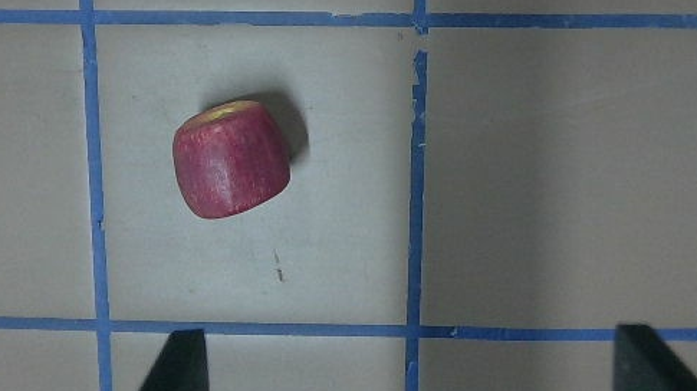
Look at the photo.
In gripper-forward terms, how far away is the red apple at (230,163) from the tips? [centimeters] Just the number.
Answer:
28.0
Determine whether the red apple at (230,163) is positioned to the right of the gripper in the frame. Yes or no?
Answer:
No.
